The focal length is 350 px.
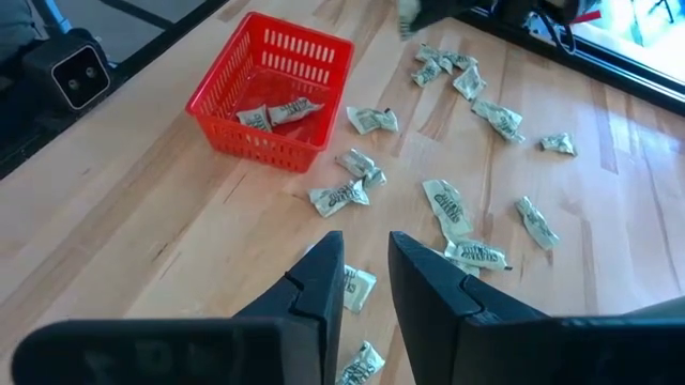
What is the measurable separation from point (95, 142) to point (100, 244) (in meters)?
0.097

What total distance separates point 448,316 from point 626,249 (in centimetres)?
40.8

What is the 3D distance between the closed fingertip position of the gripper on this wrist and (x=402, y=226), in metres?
0.213

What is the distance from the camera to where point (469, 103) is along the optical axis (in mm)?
436

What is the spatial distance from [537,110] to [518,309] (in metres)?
0.478

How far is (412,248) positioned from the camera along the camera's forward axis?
9.2 centimetres

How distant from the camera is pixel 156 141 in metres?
0.309

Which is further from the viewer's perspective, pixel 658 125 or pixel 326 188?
pixel 658 125

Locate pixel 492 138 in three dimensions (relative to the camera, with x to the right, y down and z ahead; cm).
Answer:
(18.1, -6.2, 41.0)

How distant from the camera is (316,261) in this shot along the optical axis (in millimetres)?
83

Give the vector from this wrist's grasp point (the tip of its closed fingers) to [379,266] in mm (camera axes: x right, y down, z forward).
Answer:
(22, 44, 181)

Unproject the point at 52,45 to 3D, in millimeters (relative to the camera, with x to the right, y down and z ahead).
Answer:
(-225, -115, 272)

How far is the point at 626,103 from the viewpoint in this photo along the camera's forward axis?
521 mm

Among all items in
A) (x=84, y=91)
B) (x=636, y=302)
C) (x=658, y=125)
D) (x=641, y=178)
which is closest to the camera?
(x=84, y=91)

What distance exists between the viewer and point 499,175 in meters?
0.379

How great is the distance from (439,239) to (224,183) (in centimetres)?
19.8

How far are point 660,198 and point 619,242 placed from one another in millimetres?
116

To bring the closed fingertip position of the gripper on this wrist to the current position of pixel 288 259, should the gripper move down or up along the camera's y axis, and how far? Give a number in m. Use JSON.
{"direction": "down", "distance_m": 0.036}

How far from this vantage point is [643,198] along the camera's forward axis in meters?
0.410

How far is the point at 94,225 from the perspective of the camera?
259mm

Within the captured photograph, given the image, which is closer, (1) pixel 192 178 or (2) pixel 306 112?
(1) pixel 192 178

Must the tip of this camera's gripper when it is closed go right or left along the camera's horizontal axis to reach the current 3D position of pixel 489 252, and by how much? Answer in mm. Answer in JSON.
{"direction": "right", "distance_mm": 123}

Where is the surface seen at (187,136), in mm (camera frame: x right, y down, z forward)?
(-139, -50, 320)

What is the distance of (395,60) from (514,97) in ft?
0.551

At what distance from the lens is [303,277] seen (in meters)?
0.074

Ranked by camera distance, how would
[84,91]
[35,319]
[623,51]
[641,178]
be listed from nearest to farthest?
[35,319] → [84,91] → [641,178] → [623,51]

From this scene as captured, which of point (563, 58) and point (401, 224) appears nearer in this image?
point (401, 224)
